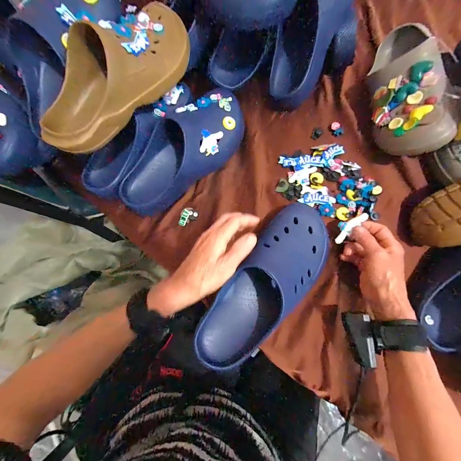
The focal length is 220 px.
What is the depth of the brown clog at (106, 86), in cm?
34.3
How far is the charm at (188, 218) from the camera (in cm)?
42.3
